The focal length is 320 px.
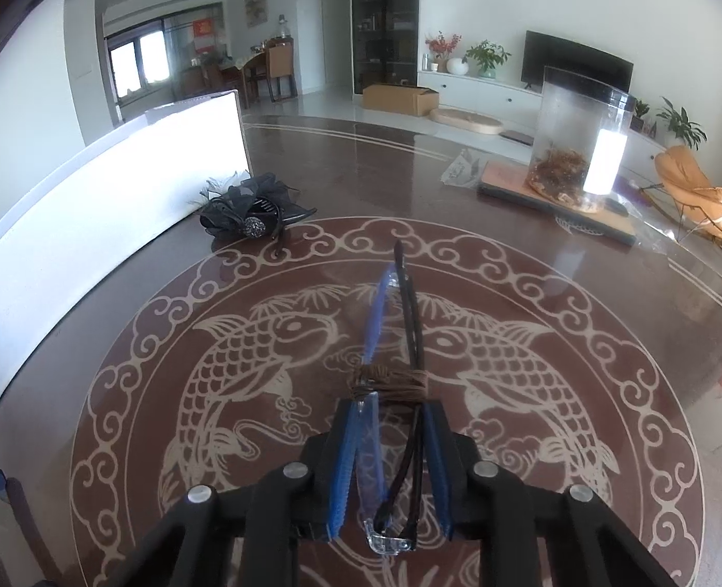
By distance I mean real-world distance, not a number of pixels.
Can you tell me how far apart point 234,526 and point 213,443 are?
7.1 centimetres

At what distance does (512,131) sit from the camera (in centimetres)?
212.9

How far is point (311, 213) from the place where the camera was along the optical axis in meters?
0.228

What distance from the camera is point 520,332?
153 mm

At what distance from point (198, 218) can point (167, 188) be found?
0.044 m

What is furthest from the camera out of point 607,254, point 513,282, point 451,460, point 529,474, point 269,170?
point 269,170

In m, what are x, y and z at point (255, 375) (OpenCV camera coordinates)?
(-0.052, 0.038, 0.146)

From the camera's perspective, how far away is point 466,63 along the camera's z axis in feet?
7.083

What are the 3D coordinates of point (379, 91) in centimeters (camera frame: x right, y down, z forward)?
(12.8, -182.2, 245.1)

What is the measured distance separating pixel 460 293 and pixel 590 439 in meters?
0.107

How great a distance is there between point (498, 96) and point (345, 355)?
109.85 inches

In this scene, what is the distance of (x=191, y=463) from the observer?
0.371ft

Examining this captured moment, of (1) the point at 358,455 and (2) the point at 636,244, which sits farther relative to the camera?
(2) the point at 636,244

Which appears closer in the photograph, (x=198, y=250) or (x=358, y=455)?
(x=358, y=455)

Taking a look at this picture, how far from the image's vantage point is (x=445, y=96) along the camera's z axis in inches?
94.89

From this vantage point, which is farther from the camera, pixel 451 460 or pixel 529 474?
pixel 529 474

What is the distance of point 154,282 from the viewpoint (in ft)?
0.677

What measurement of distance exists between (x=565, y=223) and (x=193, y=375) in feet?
0.975

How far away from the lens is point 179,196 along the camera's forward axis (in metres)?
0.256

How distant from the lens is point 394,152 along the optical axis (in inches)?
13.53

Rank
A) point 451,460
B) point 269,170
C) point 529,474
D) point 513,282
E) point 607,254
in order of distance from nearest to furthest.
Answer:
point 451,460 < point 529,474 < point 513,282 < point 607,254 < point 269,170

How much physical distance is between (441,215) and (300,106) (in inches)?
142.80

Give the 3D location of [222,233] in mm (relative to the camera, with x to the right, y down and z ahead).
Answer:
(-113, -51, 239)
